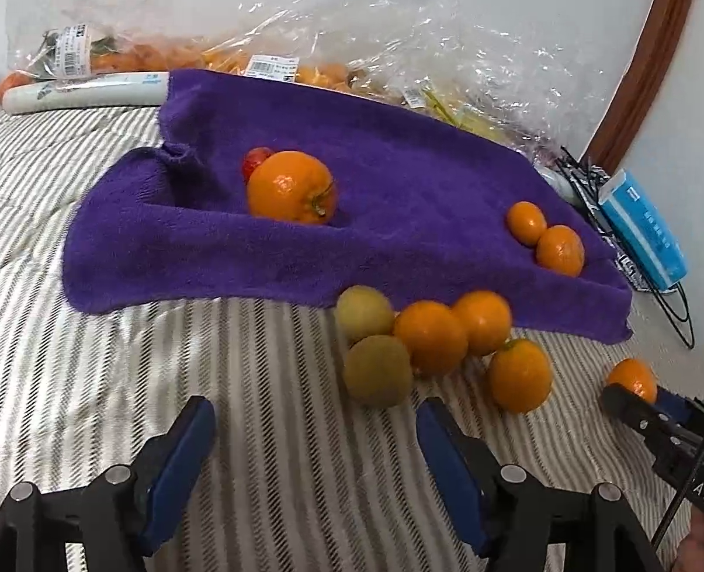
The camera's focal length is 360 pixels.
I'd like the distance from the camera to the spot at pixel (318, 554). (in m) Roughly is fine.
0.09 metres

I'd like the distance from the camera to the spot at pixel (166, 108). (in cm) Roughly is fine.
19 centimetres

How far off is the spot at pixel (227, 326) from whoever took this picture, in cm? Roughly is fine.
14 centimetres

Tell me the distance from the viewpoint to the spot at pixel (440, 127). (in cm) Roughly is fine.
32 centimetres

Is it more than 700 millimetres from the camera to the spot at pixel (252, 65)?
no

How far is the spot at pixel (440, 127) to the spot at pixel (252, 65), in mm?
203 millimetres

